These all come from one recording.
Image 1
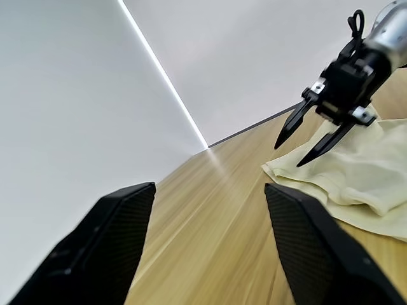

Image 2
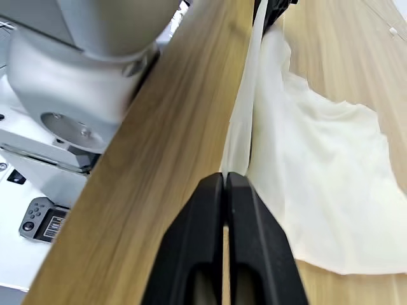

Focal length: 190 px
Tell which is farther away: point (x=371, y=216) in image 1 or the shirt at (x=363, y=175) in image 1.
The shirt at (x=363, y=175) in image 1
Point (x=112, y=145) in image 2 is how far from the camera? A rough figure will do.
14 cm
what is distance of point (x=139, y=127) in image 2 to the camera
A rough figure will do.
15 cm
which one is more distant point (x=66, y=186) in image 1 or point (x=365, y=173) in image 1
Point (x=66, y=186) in image 1
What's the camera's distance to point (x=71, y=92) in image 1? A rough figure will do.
62 cm
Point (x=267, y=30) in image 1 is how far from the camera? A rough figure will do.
63 cm
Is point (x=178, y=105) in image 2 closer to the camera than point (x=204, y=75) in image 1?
Yes
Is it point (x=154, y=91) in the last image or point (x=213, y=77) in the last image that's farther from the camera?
Point (x=213, y=77) in the last image
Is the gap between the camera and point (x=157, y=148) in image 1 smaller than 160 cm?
Yes
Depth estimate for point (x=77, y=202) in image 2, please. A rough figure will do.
12 cm
